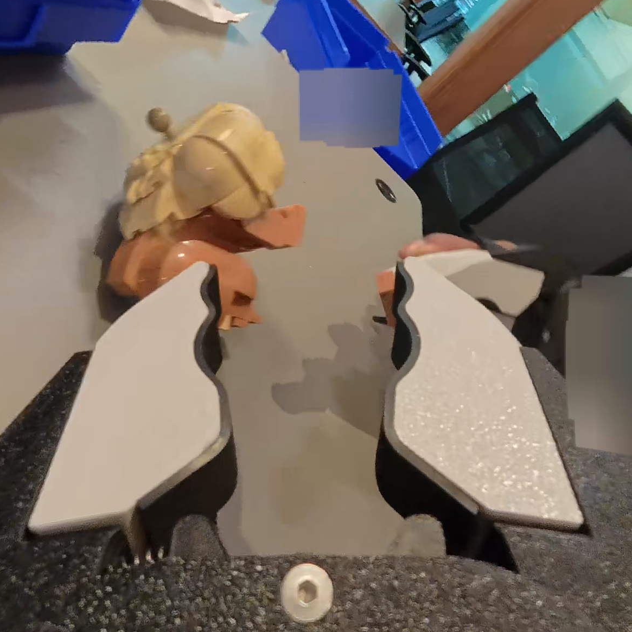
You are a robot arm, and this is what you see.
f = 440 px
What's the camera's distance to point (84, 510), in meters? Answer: 0.063
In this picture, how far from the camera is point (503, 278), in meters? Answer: 0.231
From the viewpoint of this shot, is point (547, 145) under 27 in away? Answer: No.
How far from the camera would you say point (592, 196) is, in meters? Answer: 0.741
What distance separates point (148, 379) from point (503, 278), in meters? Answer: 0.199
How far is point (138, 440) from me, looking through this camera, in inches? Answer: 2.9
